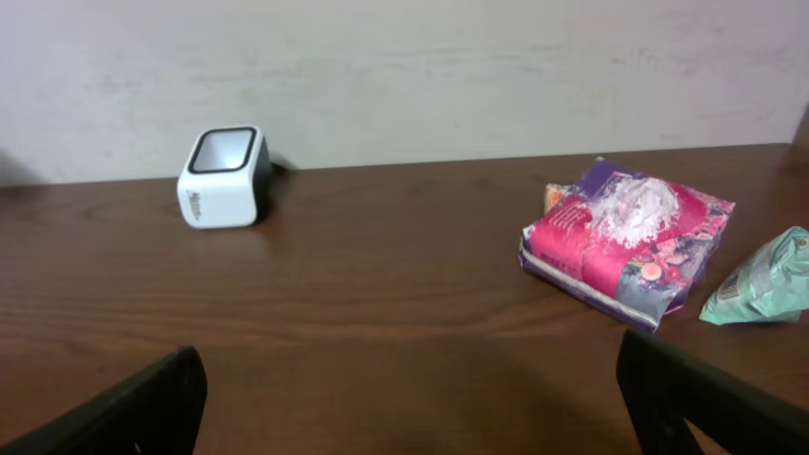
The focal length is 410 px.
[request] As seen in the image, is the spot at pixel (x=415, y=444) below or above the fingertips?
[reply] The spot at pixel (x=415, y=444) appears below the fingertips in the image.
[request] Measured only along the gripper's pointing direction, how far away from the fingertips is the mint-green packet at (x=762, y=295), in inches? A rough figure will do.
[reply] That'd be 7 inches.
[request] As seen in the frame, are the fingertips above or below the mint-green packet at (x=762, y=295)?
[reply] The fingertips appear below the mint-green packet at (x=762, y=295) in the frame.
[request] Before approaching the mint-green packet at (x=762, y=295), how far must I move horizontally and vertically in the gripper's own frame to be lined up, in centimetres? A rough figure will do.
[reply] Move 26 centimetres right and 9 centimetres down.
